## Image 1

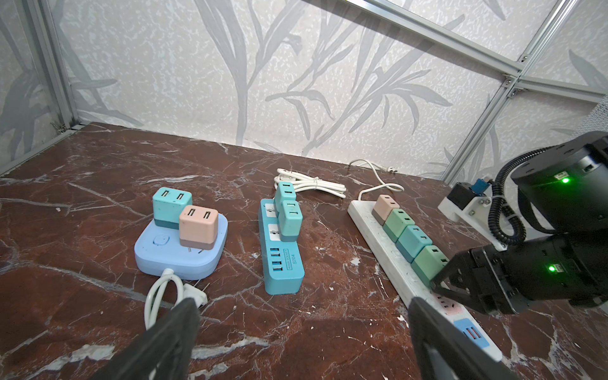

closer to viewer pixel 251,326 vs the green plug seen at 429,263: Pixel 251,326
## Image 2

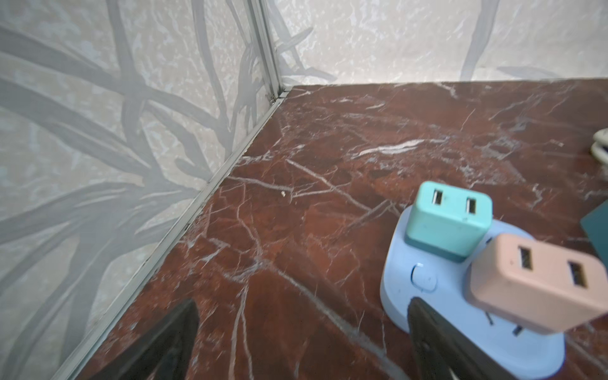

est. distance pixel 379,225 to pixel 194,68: 34.9 cm
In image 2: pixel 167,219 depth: 32.1 cm
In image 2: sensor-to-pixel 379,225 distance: 21.8 cm
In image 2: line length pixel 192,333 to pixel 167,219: 27.9 cm
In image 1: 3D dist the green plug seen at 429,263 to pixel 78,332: 42.7 cm
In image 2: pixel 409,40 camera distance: 39.1 cm
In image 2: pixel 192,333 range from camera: 9.1 cm
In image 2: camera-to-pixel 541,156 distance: 23.9 cm
